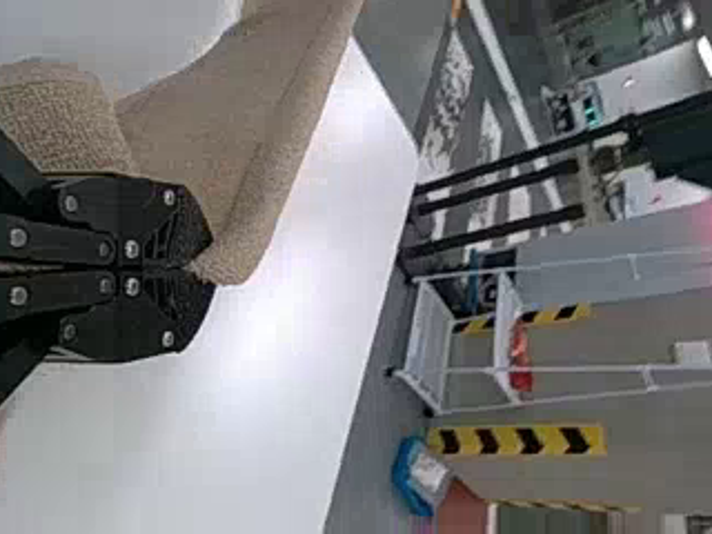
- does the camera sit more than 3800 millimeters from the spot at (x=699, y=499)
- no
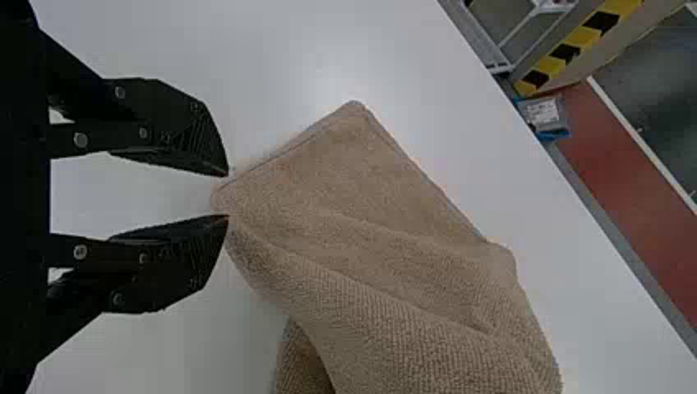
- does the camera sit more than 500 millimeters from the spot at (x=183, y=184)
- no
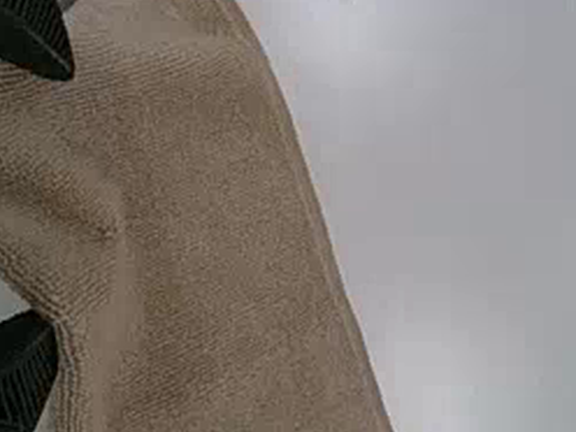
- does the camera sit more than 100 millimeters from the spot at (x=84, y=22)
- yes
